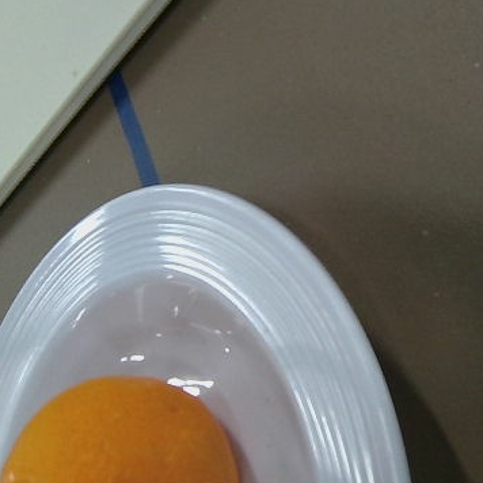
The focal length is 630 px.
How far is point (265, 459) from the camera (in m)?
0.18
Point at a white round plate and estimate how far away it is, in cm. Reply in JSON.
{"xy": [179, 285], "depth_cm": 19.7}
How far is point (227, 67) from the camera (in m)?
0.24
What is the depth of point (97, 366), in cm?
22.5
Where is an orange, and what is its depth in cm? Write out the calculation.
Position in the image: (125, 455)
Edges: (8, 456), (232, 456)
Span in the image = 232 − 8 = 224 px
Physical span ≈ 6.1 cm
Distance from the camera = focal length × physical span / span in the image = 630 × 6.1 / 224 = 17.2 cm
